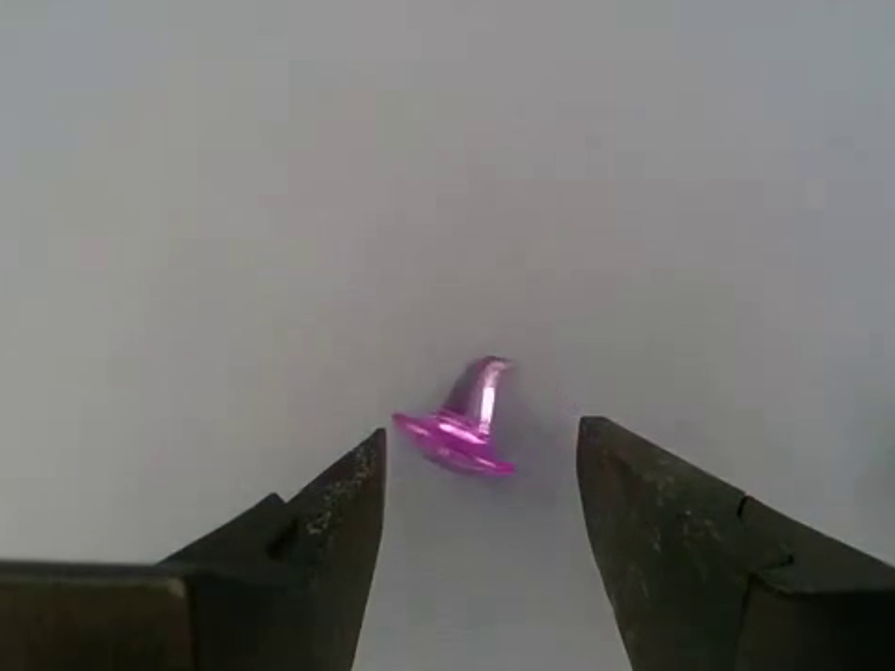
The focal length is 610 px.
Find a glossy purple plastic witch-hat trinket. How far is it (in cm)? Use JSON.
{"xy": [459, 420], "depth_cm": 11.4}
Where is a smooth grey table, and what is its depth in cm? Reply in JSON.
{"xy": [90, 222], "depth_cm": 12.6}
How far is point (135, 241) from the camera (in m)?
0.125
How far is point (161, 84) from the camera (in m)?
0.129
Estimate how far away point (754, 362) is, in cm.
11.2
